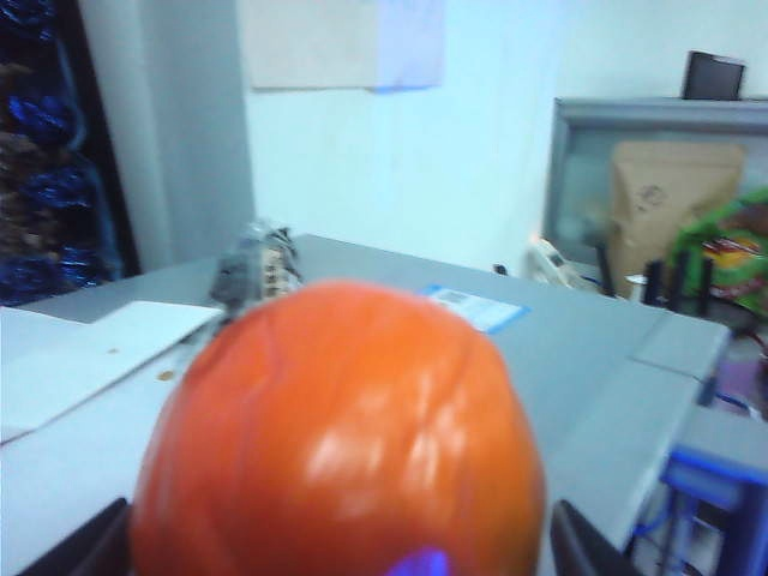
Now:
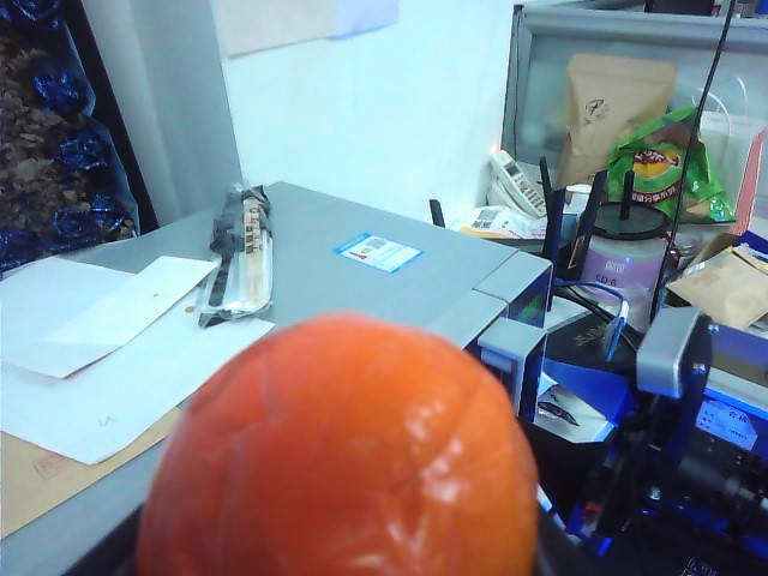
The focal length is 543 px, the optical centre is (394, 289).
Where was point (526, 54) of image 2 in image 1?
[563, 147]
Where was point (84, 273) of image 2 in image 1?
[16, 320]
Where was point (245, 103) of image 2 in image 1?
[269, 148]
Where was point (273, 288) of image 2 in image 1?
hidden
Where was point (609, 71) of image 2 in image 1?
[662, 157]
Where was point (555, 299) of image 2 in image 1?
hidden
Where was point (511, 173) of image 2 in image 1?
[556, 263]
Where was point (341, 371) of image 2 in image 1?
moved
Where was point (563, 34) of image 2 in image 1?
[603, 125]
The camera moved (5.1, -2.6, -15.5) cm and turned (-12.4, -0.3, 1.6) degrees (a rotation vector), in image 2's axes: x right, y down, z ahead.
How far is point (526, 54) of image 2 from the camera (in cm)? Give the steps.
Same point in image 1: (563, 147)
Lens distortion: small
With the camera's turn undone = (563, 147) rotated by (12.4, 0.3, -1.6) degrees = (575, 6)
Shift in x = 575 − 526 = 49 px
Pixels from centre = 575 − 394 = 181 px
Depth = (focal length × move right − pixels from centre × move ahead) / shift = (543 × 5.1 − 181 × (-15.5)) / 49 = (2769.3 − (-2805.5)) / 49 = 5574.8 / 49 = 113.8 cm
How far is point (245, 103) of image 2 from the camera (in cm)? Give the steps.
Same point in image 1: (269, 148)
Lens distortion: small
With the camera's turn undone = (269, 148) rotated by (12.4, 0.3, -1.6) degrees = (256, 17)
Shift in y = 17 − 103 = -86 px
Pixels from centre = 17 − 289 = -272 px
Depth = (focal length × move down − pixels from centre × move ahead) / shift = (543 × (-2.6) − (-272) × (-15.5)) / (-86) = (-1411.8 − 4216) / (-86) = -5627.8 / (-86) = 65.4 cm
